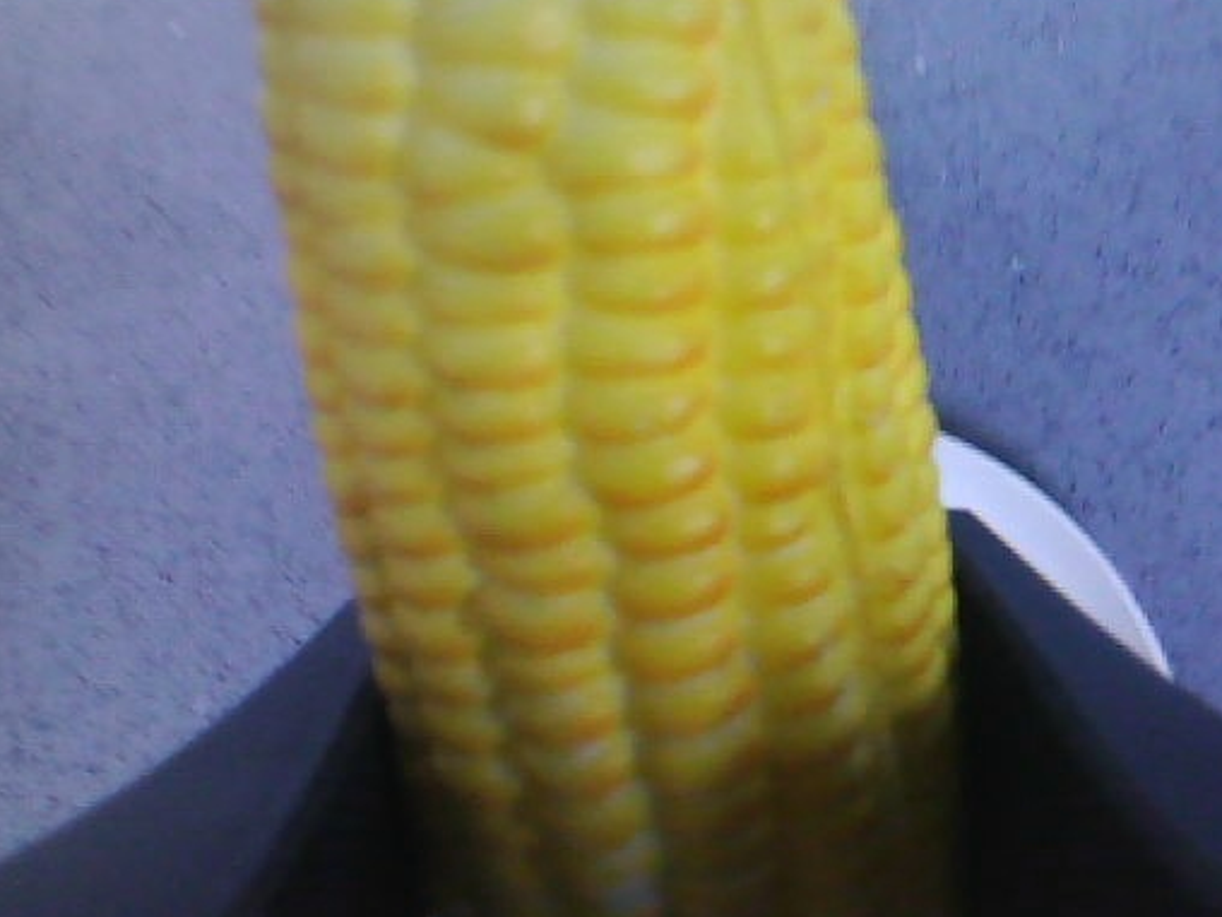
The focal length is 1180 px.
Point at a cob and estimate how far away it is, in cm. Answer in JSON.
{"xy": [612, 355], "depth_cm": 7.7}
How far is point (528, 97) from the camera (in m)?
0.073
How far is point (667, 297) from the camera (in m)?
0.077
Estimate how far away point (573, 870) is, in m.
0.087
